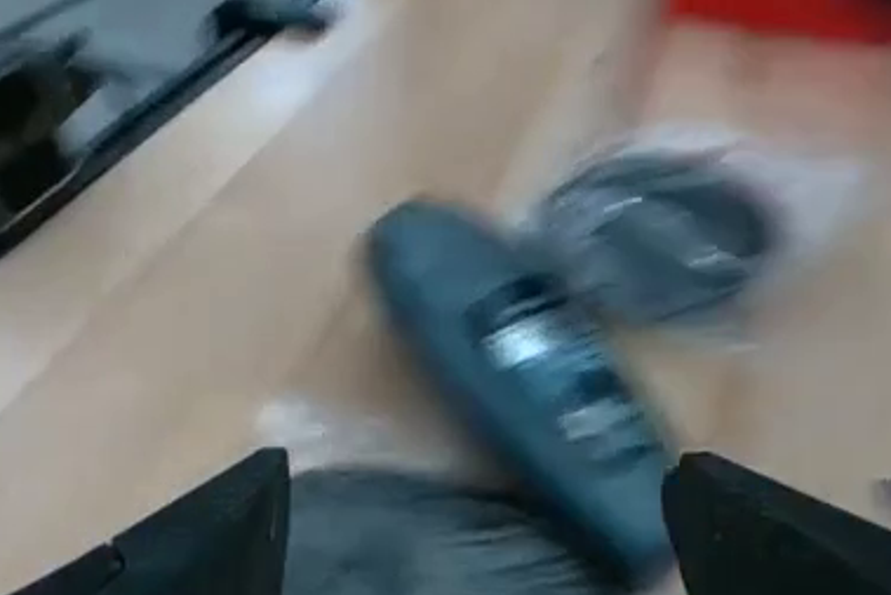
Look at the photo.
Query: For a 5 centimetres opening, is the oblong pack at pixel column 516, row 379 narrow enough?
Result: yes
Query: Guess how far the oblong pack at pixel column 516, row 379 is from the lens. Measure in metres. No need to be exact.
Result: Measured from the camera, the oblong pack at pixel column 516, row 379 is 0.17 metres away.
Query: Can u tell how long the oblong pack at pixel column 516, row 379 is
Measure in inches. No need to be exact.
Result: At its longest, the oblong pack at pixel column 516, row 379 measures roughly 4 inches.
